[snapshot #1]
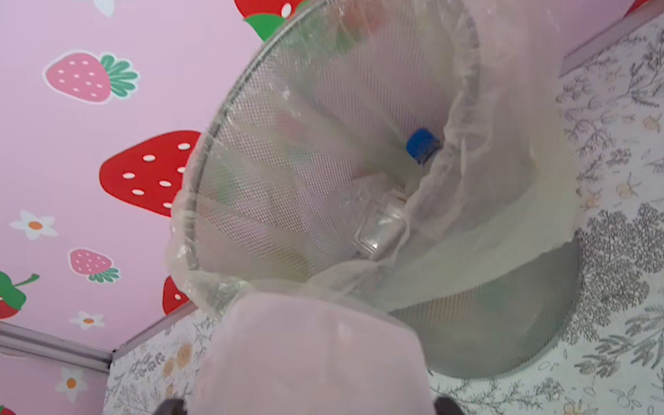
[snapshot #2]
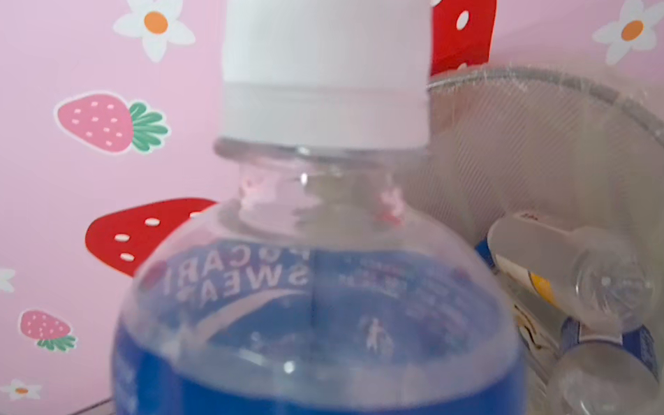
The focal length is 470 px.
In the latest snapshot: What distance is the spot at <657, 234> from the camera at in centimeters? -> Around 24.1 cm.
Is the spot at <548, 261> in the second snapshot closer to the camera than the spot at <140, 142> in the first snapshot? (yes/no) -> Yes.
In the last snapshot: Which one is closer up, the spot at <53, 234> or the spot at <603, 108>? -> The spot at <603, 108>.
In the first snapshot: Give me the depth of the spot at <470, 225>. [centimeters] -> Around 21.8 cm.
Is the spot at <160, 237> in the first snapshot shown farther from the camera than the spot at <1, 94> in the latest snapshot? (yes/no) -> Yes.
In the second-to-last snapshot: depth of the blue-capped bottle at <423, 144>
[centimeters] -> Around 49.7 cm.
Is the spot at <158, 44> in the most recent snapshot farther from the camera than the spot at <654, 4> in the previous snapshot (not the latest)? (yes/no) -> No.
